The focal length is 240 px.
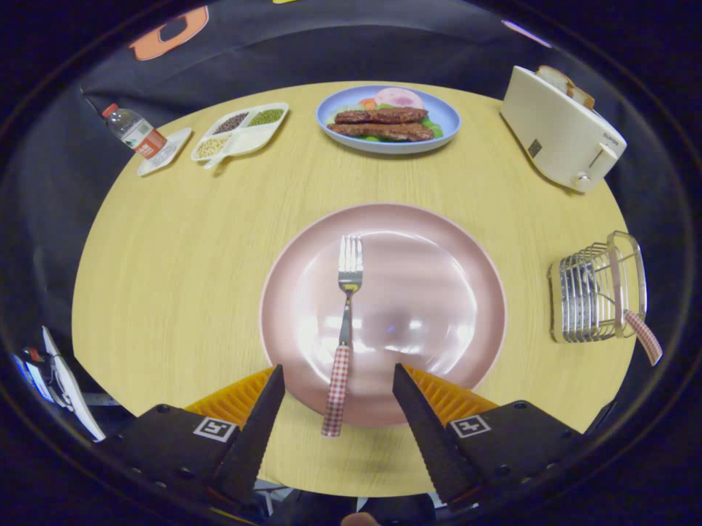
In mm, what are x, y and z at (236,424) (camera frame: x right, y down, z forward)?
(-45, 74, 62)

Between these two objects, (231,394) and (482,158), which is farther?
(482,158)

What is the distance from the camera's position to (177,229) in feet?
0.82

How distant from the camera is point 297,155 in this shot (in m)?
0.28

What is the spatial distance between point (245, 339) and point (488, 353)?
0.701 ft

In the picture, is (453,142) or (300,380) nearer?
(300,380)

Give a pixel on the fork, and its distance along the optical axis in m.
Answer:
[345,322], 0.184 m

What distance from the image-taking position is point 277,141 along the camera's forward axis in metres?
0.30

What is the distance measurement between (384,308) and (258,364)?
0.420ft

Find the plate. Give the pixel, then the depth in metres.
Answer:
[439, 248], 0.203 metres

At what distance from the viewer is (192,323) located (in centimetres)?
20.1

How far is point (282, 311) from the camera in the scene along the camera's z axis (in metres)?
0.19

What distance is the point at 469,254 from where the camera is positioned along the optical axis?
0.19 meters

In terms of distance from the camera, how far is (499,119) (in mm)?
297

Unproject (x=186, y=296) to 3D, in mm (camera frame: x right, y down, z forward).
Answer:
(-181, 42, 212)

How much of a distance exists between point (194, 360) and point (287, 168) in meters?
0.28

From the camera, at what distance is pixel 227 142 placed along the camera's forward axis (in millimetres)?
280

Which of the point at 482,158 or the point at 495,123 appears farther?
the point at 495,123

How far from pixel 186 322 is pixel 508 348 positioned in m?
0.33
